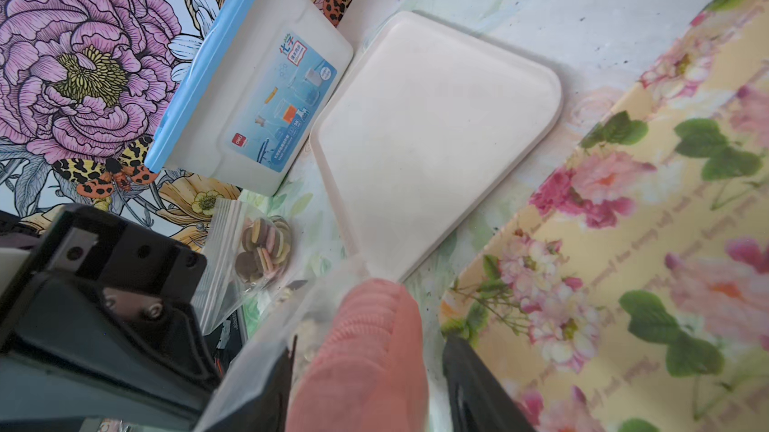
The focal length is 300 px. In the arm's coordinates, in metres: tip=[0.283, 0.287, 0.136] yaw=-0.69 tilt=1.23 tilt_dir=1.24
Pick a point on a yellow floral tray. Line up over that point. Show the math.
Yellow floral tray: at (631, 303)
Where the gripper would land: (530, 377)
Gap right in the image ≈ 0.056 m
Gap up in the image ≈ 0.026 m
Image right, in the arm's axes = (cos(yaw), sin(yaw)) = (cos(-0.69), sin(-0.69)) = (0.771, -0.637)
Image up, in the arm's axes = (-sin(yaw), cos(yaw)) = (0.637, 0.771)
Move = gap right × image right + gap up × image up = 0.056 × (0.771, -0.637) + 0.026 × (0.637, 0.771) = (0.060, -0.016) m
Goal = tip + move = (0.283, 0.287) + (0.060, -0.016) = (0.343, 0.271) m
Length of the move = √(0.060² + (-0.016)²) = 0.062 m
Lined up already (within 0.02 m)? 0.062 ≥ 0.02, so no
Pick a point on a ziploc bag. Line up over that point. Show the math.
Ziploc bag: at (248, 245)
Where the gripper would land: (530, 377)
Gap right in the image ≈ -0.275 m
Gap up in the image ≈ 0.136 m
Image right, in the arm's axes = (cos(yaw), sin(yaw)) = (cos(-0.69), sin(-0.69)) = (0.771, -0.637)
Image up, in the arm's axes = (-sin(yaw), cos(yaw)) = (0.637, 0.771)
Move = gap right × image right + gap up × image up = -0.275 × (0.771, -0.637) + 0.136 × (0.637, 0.771) = (-0.125, 0.280) m
Goal = tip + move = (0.283, 0.287) + (-0.125, 0.280) = (0.158, 0.567) m
Length of the move = √((-0.125)² + 0.280²) = 0.307 m
Lined up already (within 0.02 m)? 0.307 ≥ 0.02, so no
